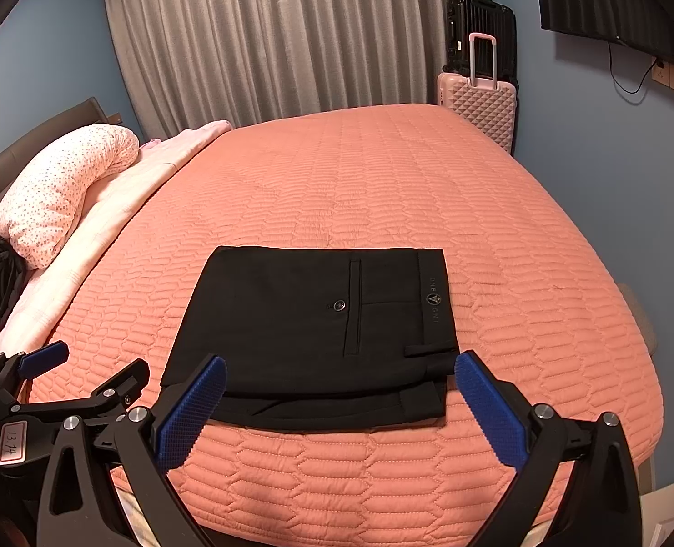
Q: What's the distance to the folded pants seen at (312,326) from the camera position in cm?
A: That's 31.3 cm.
Q: Does the bed seen at (385,194) fall at a range of less than 30 cm from the camera? (Y/N)
A: N
Q: Estimate depth: the folded blanket seen at (112,203). Answer in cm.
A: Roughly 73.0 cm.
Q: What is the distance between the camera and the curtain seen at (276,44) in cm?
A: Maybe 129.1 cm.
Q: How far away does the spot at (231,508) sit from the point where this was shot in cm?
A: About 19.0 cm from the camera.
